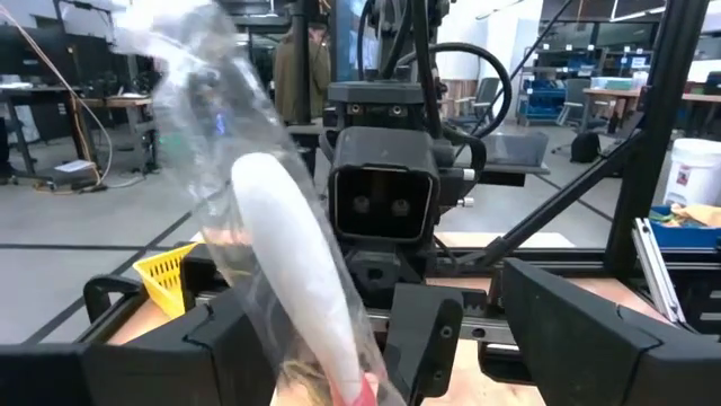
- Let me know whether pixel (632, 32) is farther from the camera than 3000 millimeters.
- yes
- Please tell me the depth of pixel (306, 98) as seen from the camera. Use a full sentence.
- Pixel (306, 98) lies at roughly 1167 millimeters from the camera.
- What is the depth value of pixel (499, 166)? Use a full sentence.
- The z-distance from the camera to pixel (499, 166) is 1020 millimeters.
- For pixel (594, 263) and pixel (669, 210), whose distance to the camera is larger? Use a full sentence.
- Comparing pixel (669, 210) and pixel (594, 263), the more distant object is pixel (669, 210).
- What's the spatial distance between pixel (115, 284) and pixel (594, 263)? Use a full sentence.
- Between pixel (115, 284) and pixel (594, 263), the distance is 728 millimeters.
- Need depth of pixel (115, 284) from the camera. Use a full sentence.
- The z-distance from the camera to pixel (115, 284) is 491 millimeters.
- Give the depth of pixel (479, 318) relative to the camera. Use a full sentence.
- The depth at pixel (479, 318) is 175 millimeters.
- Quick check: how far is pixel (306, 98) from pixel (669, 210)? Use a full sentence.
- The direct distance between pixel (306, 98) and pixel (669, 210) works out to 2828 millimeters.
